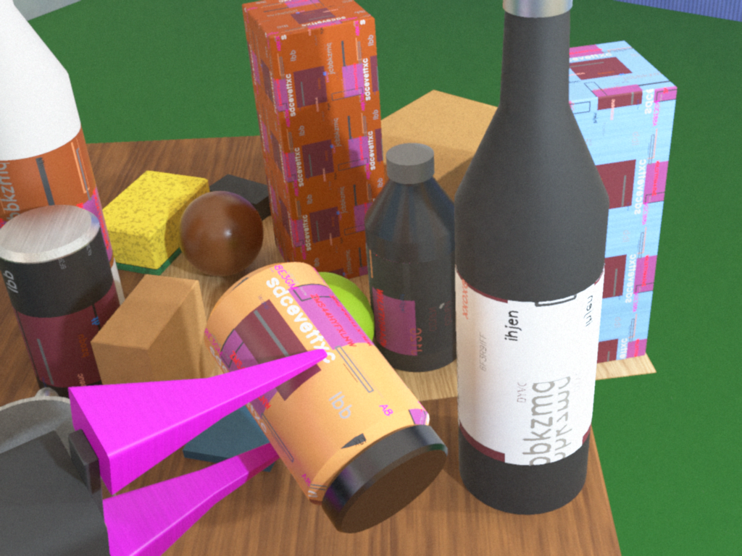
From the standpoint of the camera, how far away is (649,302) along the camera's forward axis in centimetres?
64.6

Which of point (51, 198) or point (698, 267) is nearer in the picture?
point (51, 198)

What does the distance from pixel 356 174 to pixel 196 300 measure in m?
0.155

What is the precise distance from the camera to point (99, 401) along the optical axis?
37.8cm

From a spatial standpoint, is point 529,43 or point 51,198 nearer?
point 529,43

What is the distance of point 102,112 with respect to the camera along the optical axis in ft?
10.868

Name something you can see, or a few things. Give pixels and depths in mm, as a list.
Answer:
- bottle [529, 279]: 472 mm
- ball [220, 233]: 741 mm

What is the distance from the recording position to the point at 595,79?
0.576 meters

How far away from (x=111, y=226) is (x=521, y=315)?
16.21 inches

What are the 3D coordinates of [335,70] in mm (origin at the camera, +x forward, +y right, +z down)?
(674, -24, -141)

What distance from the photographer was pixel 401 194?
2.013ft

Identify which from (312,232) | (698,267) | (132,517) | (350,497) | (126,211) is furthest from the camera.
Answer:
(698,267)

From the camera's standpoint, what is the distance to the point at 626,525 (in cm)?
172.4

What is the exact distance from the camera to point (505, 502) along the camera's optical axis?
56.2cm

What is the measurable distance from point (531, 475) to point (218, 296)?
0.314 m

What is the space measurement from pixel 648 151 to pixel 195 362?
31.8cm

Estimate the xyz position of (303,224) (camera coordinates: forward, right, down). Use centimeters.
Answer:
(72.8, -5.0, -4.0)

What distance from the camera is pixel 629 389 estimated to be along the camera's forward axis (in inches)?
79.20
